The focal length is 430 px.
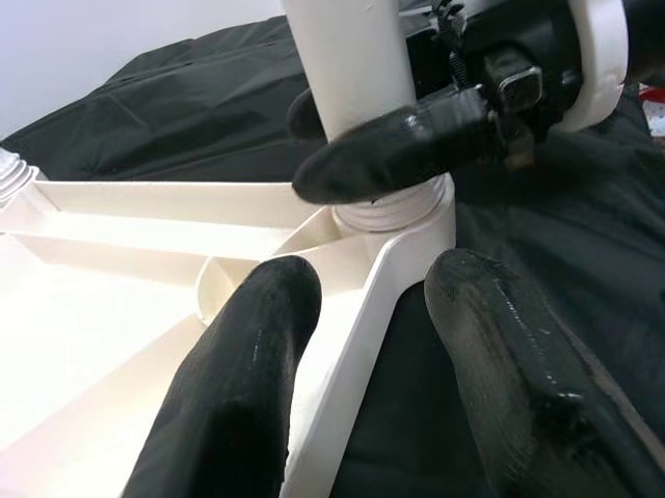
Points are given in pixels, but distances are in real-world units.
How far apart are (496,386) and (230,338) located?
0.136 feet

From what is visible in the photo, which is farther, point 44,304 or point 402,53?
point 44,304

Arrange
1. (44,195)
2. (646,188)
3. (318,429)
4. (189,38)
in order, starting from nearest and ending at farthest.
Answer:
(318,429)
(646,188)
(44,195)
(189,38)

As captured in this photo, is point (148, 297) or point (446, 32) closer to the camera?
point (446, 32)

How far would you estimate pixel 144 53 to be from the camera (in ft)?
1.995

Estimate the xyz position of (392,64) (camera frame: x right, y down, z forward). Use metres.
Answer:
(0.019, -0.064, 0.144)

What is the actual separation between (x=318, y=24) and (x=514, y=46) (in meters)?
0.064

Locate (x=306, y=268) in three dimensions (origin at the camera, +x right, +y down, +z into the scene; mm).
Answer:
(-7, 4, 95)

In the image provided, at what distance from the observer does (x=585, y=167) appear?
0.749 feet

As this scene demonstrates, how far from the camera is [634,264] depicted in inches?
7.10

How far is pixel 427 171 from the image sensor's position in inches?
5.49

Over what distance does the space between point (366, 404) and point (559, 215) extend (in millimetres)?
136

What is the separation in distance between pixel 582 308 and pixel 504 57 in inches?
4.20

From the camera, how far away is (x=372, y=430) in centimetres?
15.7

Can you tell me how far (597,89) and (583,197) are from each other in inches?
3.69

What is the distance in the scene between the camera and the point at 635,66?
0.440ft

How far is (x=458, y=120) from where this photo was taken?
13.3 cm

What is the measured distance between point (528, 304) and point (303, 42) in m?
0.118

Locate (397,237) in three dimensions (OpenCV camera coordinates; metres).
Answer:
(0.025, -0.006, 0.177)

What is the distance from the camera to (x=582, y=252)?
0.193 metres

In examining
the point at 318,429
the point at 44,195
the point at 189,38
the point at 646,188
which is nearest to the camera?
the point at 318,429

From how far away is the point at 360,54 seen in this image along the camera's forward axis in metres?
0.139
